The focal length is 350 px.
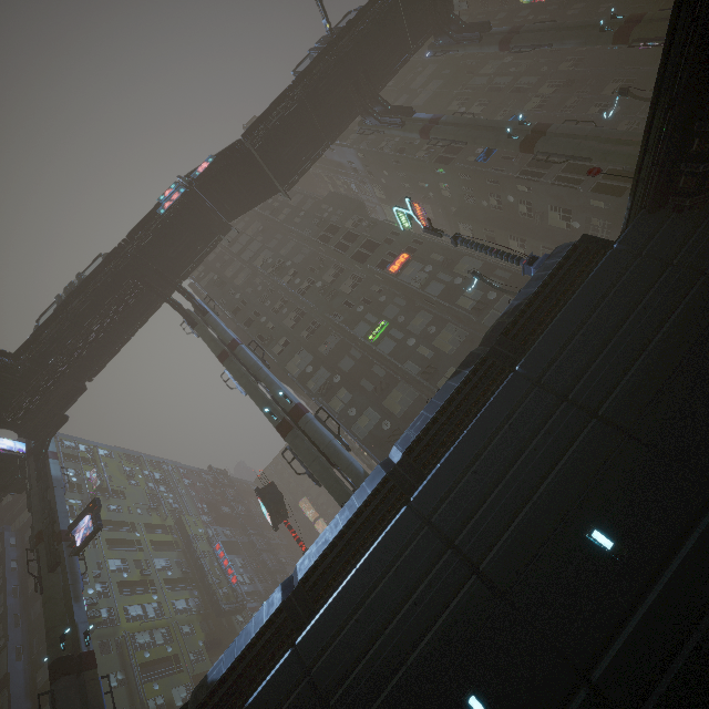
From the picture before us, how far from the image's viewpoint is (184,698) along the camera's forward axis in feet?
112

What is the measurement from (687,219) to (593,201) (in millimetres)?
16377

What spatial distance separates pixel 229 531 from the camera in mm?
62656

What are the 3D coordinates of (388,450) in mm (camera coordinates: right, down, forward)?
(2264, 6420, 23750)

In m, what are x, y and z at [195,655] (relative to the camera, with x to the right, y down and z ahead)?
(-17.25, 32.64, 38.47)

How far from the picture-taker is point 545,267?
14.9 m

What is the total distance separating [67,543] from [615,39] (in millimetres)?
52329

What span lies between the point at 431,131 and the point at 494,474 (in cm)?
2768

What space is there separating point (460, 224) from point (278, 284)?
20.1 meters

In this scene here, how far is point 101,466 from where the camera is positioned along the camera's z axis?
5262 centimetres

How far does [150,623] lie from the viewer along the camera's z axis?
37.7 meters

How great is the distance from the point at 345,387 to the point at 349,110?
2484cm

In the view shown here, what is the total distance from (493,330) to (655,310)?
5.12 m

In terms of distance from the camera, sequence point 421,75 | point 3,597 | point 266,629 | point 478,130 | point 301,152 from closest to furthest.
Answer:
point 266,629
point 478,130
point 301,152
point 3,597
point 421,75

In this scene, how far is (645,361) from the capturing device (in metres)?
11.1

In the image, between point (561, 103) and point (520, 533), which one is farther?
point (561, 103)

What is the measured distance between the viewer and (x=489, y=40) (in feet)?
101

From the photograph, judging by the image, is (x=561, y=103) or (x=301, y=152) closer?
(x=301, y=152)

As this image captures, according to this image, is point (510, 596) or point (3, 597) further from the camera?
point (3, 597)

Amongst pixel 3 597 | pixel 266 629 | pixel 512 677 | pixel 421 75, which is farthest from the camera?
pixel 421 75

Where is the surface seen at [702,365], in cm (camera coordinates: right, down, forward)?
(1038, 31, 1056)

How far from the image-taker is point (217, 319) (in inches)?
1161

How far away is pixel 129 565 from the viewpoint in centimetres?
4181
